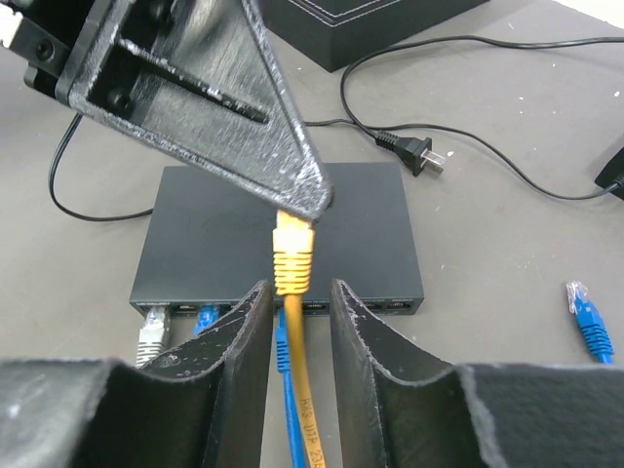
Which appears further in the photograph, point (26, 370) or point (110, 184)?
point (110, 184)

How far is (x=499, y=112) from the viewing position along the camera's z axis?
0.331 meters

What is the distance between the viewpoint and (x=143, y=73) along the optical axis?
12.2 cm

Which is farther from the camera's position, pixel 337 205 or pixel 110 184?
pixel 110 184

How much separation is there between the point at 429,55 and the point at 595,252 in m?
0.244

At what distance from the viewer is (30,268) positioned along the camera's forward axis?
243mm

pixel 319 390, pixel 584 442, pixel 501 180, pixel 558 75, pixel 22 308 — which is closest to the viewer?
pixel 584 442

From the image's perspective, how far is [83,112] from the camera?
11.1cm

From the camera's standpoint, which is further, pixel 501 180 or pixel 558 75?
pixel 558 75

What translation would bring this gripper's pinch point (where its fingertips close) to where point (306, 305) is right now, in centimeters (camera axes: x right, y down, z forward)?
(0.1, 1.8, 6.5)

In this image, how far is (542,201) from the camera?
0.901ft

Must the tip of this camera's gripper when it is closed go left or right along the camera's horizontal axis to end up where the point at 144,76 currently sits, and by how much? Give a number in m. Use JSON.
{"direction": "left", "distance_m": 0.051}

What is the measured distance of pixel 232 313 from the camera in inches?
4.19

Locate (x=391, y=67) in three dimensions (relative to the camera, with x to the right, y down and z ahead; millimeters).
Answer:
(77, -165, 369)

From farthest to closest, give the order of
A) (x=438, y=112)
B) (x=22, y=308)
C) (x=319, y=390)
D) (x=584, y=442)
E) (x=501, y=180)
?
(x=438, y=112) > (x=501, y=180) > (x=22, y=308) > (x=319, y=390) > (x=584, y=442)

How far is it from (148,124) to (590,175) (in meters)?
0.312

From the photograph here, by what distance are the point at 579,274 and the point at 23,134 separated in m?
0.432

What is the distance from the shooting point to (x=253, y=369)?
8.6 centimetres

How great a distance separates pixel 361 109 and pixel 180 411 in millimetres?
322

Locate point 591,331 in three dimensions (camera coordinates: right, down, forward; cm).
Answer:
(15.5, 5.2, 20.9)

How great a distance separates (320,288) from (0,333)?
7.40 inches

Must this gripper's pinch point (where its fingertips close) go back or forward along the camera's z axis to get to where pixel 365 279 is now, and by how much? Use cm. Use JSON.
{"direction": "forward", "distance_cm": 6.2}

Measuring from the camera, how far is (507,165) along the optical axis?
29.5 cm

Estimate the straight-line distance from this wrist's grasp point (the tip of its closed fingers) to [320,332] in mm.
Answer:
79

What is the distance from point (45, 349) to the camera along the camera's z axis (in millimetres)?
214

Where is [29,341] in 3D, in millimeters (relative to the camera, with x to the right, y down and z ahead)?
(-162, 60, 217)

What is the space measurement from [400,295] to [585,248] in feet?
0.474
